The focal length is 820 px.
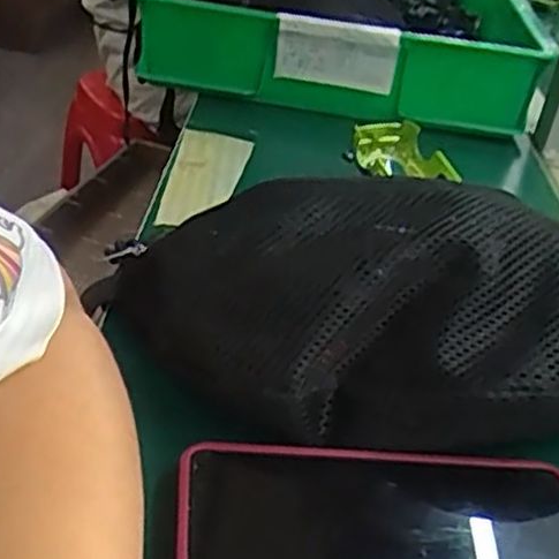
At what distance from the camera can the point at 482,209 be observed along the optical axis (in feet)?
1.237

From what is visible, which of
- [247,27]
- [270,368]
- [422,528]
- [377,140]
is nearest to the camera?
[270,368]

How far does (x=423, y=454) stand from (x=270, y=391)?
72 mm

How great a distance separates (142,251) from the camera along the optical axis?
0.422m

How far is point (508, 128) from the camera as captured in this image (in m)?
0.705

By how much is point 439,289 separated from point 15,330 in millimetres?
186

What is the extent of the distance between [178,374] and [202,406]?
0.019 metres

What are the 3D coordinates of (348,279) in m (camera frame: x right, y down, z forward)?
(0.030, 0.000, 0.353)

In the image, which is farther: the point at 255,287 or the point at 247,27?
the point at 247,27

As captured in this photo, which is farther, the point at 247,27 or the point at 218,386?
the point at 247,27

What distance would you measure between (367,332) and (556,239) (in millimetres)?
99

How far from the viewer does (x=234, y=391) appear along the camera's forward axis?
0.348 metres

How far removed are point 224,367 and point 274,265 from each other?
0.180 feet

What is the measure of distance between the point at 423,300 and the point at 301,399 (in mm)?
71

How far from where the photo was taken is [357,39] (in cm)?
65.9

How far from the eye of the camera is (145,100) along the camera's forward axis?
1.306 metres

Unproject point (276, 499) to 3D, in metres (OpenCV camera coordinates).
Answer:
(-0.002, 0.104, 0.385)

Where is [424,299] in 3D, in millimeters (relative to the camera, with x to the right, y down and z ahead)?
(64, 9, 365)

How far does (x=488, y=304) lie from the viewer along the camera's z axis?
36.6 cm

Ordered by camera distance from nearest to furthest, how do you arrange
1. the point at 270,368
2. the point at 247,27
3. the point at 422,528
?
the point at 270,368, the point at 422,528, the point at 247,27

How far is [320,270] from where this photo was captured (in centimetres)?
35.9

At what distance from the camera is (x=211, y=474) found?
382mm

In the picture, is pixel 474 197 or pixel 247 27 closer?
pixel 474 197
